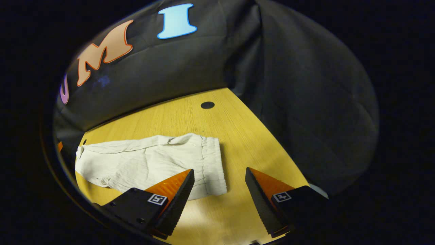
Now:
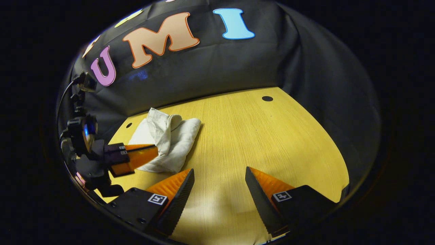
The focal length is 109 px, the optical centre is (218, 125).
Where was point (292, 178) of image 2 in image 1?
hidden
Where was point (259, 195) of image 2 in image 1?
on the gripper
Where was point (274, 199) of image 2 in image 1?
on the gripper
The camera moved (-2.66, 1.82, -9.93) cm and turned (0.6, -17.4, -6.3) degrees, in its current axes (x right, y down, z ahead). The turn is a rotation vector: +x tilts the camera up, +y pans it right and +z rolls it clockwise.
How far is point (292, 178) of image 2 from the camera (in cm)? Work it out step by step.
In image 1: hidden, so can't triangulate
Estimated depth ≈ 19.5 cm
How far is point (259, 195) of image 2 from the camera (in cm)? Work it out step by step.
In image 1: it moves with the camera, so can't triangulate
Estimated depth ≈ 8.2 cm
